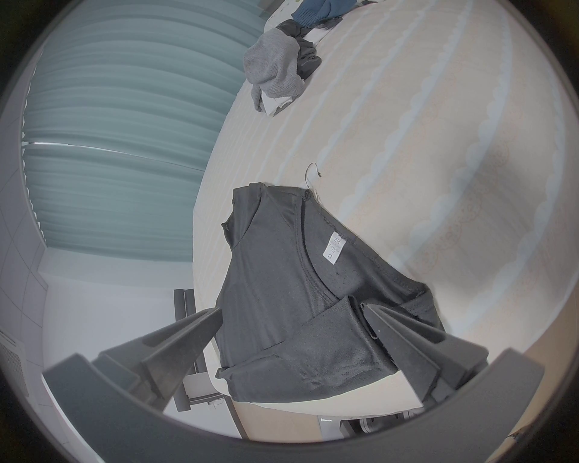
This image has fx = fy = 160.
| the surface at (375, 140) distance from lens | 0.15 m |
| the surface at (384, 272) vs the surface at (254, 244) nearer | The surface at (384, 272) |
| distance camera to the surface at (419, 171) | 0.11 m |
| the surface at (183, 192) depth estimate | 1.51 m |
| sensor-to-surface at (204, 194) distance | 1.01 m |
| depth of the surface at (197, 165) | 1.36 m |
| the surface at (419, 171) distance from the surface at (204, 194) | 1.17 m |
